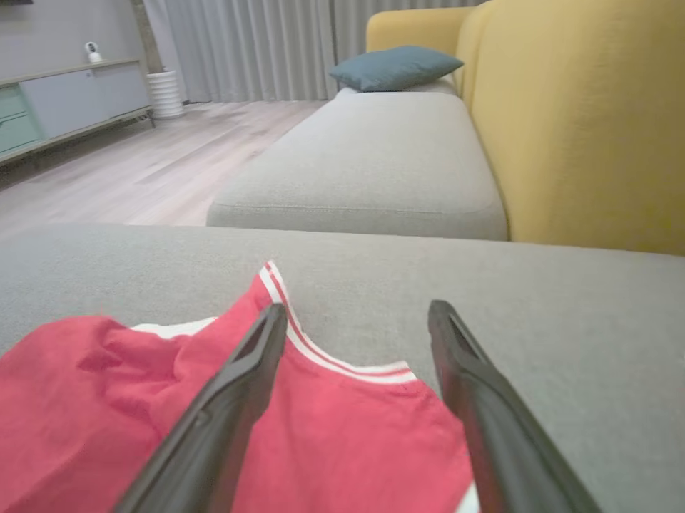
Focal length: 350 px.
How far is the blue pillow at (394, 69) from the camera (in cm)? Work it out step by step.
Actual size ≈ 54.1 cm
Edge pixels: (337, 80), (454, 58)
Apparent size = √((454 − 337)² + (80 − 58)²) = 119 px
Distance = focal length × actual size ÷ apparent size = 350 × 54.1 ÷ 119 = 159.1 cm
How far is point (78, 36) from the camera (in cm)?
247.4
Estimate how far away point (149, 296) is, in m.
0.35
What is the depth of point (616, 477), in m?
0.19
